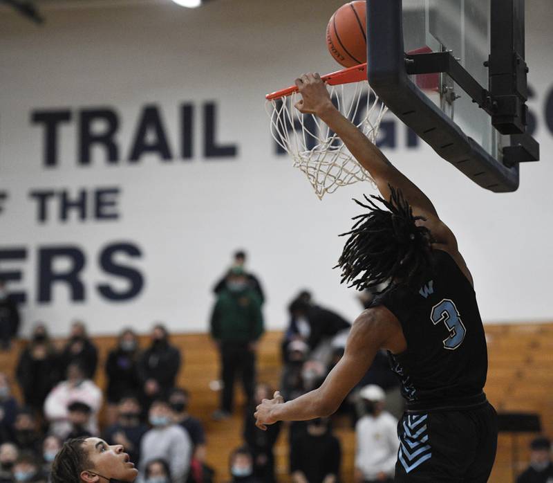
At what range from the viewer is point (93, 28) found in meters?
19.3

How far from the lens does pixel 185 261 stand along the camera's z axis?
18.3 meters

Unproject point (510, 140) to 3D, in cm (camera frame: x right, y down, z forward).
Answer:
(118, -51, 529)

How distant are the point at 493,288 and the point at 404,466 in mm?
13215

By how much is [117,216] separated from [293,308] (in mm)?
5169

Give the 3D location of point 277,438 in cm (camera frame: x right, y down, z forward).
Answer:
(1, 235, 1259)

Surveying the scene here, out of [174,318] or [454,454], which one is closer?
[454,454]

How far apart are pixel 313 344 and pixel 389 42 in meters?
10.7

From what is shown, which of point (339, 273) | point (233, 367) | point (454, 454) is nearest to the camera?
point (454, 454)

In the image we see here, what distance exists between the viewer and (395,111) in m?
4.11

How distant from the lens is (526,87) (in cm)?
500

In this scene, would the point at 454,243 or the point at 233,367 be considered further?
the point at 233,367

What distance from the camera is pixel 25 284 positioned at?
18.7 metres

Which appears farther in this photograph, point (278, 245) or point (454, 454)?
point (278, 245)

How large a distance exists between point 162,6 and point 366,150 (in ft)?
50.4

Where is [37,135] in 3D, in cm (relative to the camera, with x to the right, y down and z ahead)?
(-438, -195, 1928)

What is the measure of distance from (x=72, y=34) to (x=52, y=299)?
193 inches

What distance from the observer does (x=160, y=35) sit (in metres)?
19.0

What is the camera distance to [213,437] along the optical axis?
14.5m

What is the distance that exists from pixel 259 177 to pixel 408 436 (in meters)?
14.3

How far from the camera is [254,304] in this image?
14.5 m

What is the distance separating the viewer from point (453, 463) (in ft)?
13.2

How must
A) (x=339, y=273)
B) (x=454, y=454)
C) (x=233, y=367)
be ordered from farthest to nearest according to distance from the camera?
(x=339, y=273) → (x=233, y=367) → (x=454, y=454)
